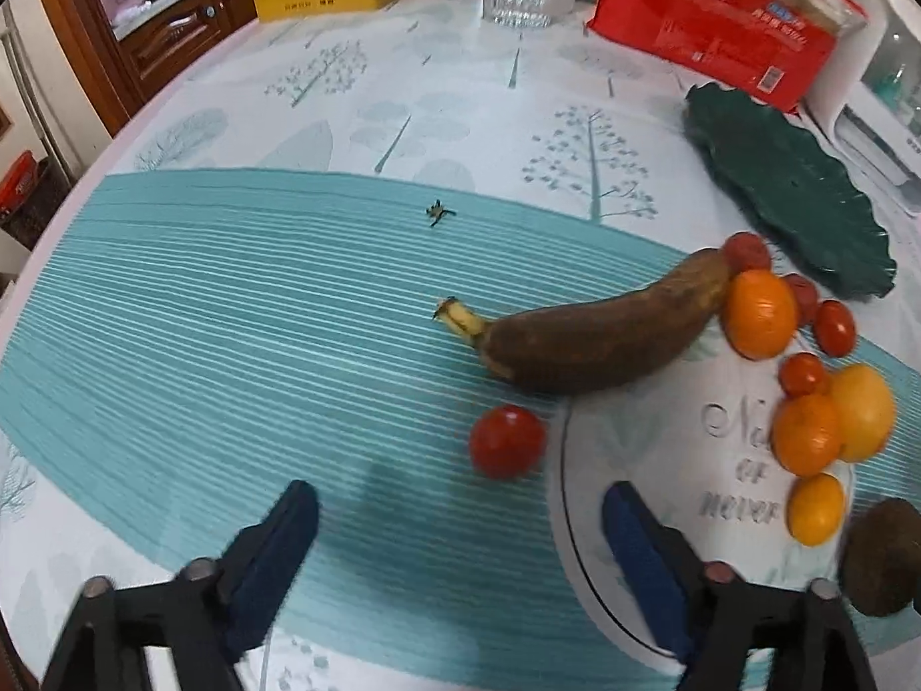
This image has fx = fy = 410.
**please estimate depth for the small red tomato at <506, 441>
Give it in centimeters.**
14.0 cm.

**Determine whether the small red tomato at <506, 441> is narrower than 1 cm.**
No.

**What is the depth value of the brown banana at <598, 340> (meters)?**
0.145 m.

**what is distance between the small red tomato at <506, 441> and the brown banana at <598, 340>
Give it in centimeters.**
5.1 cm.

